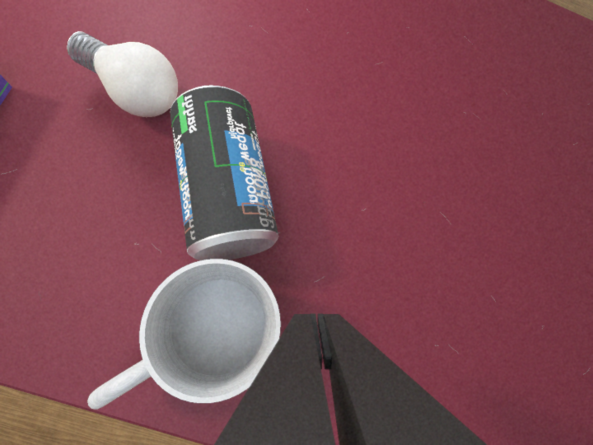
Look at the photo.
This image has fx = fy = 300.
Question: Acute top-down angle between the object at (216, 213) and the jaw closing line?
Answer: Roughly 77°

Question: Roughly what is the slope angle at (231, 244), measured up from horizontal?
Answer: Roughly 89°

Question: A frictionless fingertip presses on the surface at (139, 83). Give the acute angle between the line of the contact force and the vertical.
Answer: Roughly 46°

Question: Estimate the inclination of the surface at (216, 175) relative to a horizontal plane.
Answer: Roughly 10°

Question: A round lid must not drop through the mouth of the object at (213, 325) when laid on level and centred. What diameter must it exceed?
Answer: Roughly 7 cm

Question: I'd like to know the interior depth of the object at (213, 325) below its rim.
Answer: Roughly 7 cm

